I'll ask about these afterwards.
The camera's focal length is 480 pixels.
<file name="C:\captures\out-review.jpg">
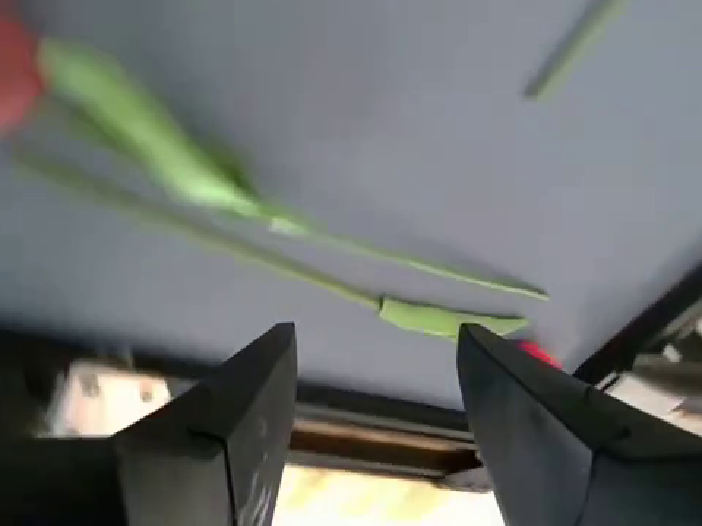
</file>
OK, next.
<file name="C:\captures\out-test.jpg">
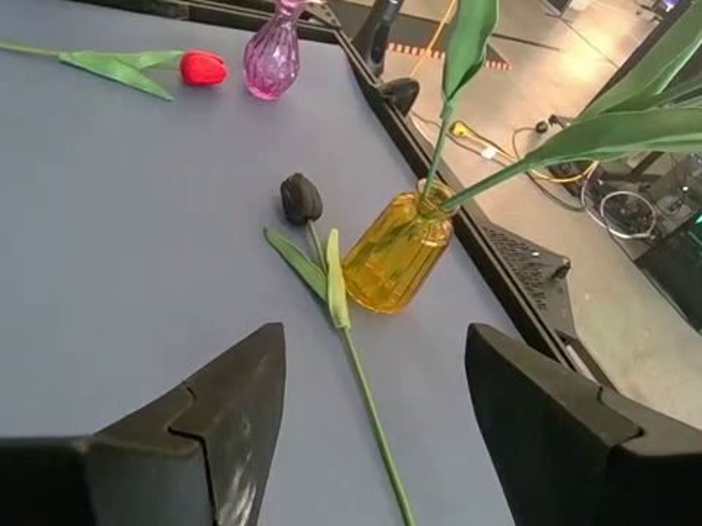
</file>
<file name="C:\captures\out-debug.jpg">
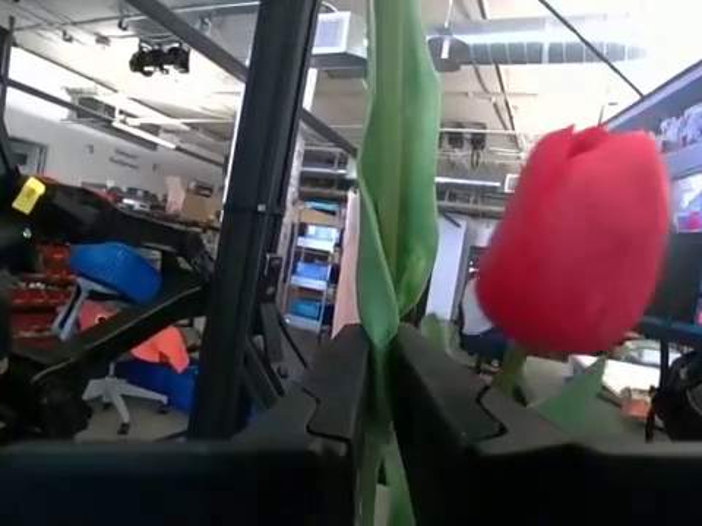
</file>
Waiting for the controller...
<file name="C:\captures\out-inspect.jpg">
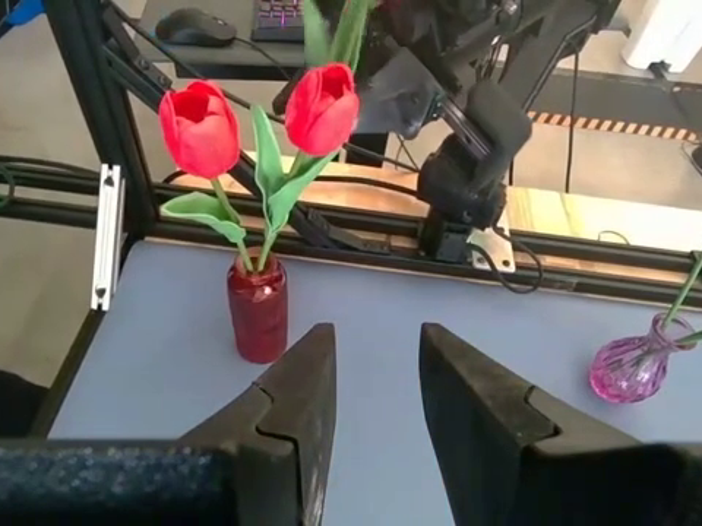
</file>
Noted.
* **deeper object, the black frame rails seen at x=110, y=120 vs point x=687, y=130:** Point x=687, y=130
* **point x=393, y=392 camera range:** 47.3 centimeters
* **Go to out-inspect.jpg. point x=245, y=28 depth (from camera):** 74.9 centimeters
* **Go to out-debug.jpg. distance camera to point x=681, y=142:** 72.1 centimeters
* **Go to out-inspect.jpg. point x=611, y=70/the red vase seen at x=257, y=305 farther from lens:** Point x=611, y=70
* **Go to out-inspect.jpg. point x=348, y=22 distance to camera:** 27.9 centimeters
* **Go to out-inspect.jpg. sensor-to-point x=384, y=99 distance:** 28.3 centimeters
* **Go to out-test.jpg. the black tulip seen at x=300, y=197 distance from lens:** 40.9 centimeters
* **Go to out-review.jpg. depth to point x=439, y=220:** 25.8 centimeters
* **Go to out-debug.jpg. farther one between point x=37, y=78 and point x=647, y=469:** Point x=37, y=78
